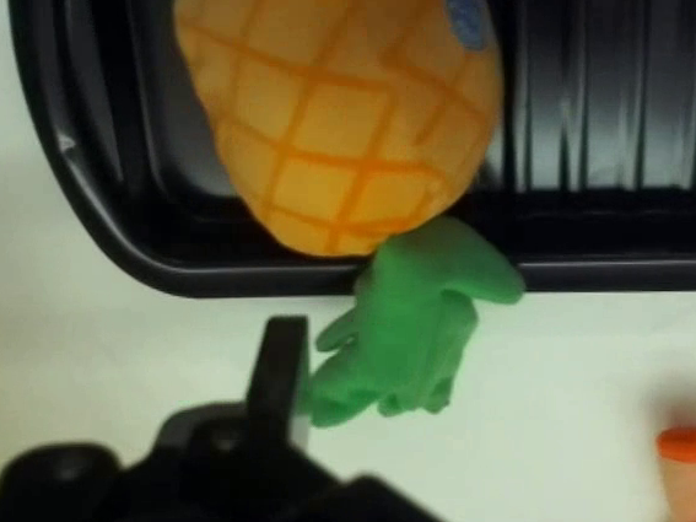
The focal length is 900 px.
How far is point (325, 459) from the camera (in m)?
0.346
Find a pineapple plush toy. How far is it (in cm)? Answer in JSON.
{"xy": [336, 41], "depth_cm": 20.4}
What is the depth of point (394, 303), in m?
0.252
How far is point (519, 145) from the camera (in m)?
0.287
